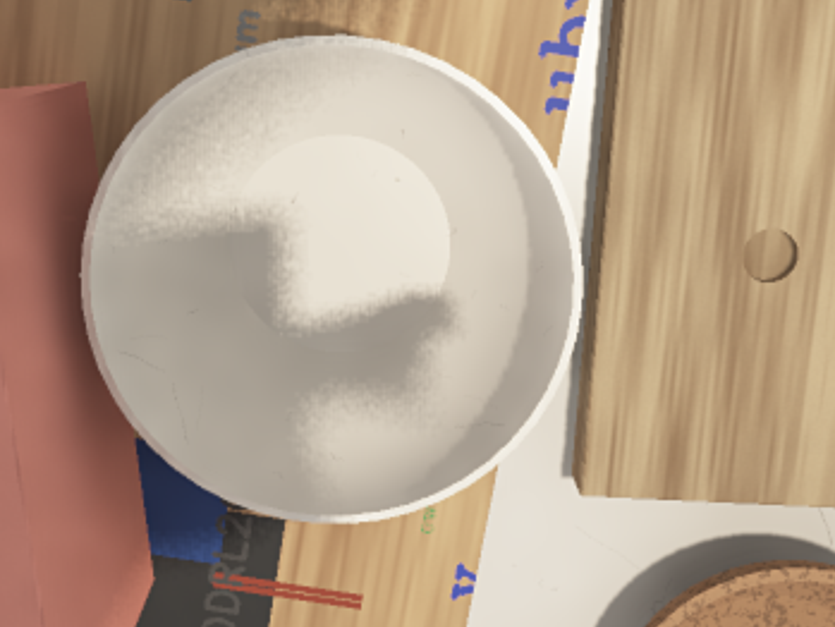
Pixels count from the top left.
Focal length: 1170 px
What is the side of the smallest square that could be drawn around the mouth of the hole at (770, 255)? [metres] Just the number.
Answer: 0.012
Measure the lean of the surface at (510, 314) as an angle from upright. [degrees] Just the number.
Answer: 32
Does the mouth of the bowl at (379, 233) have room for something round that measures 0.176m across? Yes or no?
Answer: No
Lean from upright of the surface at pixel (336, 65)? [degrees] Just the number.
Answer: 26
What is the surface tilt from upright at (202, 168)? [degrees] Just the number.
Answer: 41
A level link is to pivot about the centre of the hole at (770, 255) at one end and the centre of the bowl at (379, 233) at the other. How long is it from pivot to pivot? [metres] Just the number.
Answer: 0.096
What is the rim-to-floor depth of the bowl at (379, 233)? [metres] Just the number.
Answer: 0.043
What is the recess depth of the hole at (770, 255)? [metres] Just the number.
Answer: 0.003
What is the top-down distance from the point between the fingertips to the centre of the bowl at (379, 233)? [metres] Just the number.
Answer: 0.015
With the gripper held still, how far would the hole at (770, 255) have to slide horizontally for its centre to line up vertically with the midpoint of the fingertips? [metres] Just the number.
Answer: 0.087
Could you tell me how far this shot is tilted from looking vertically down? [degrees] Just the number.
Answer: 15
